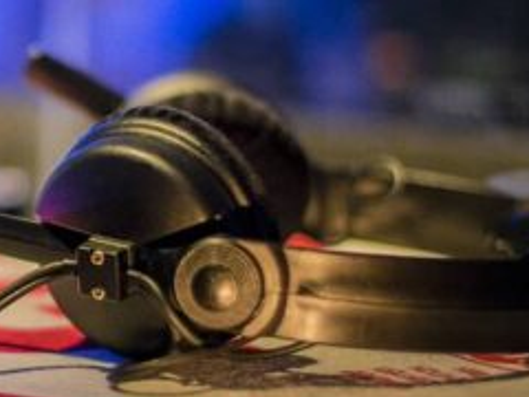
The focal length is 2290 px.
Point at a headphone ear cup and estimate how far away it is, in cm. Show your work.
Pixel: (148, 208)
Edge pixels: (84, 334), (192, 115)
Apparent size = sqrt((192 - 84)^2 + (334 - 115)^2) = 244 px
Real size: about 6.9 cm
Distance from the camera = focal length * real size / apparent size = 2290 * 6.9 / 244 = 64.8 cm
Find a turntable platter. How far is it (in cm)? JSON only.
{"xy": [289, 393], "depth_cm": 63.8}
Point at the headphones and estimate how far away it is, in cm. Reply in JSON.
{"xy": [258, 192], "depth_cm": 66.1}
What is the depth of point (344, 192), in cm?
83.2
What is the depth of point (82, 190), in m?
0.657
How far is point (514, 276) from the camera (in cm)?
65.0
